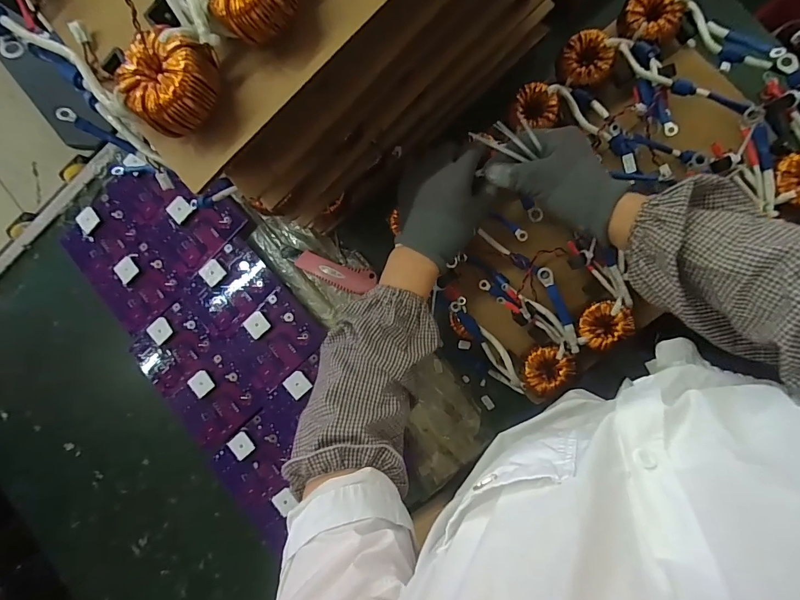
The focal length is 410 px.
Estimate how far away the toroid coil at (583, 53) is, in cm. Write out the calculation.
Edges: (587, 28), (587, 86)
Actual size across the view ≈ 6.6 cm
Apparent size = 86 − 28 = 58 px
Depth = focal length × actual size / apparent size = 410 × 6.6 / 58 = 46.7 cm
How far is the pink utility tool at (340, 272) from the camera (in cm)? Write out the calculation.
Edges: (294, 260), (375, 286)
Actual size across the view ≈ 11.9 cm
Apparent size = √((375 − 294)² + (286 − 260)²) = 85 px
Depth = focal length × actual size / apparent size = 410 × 11.9 / 85 = 57.4 cm
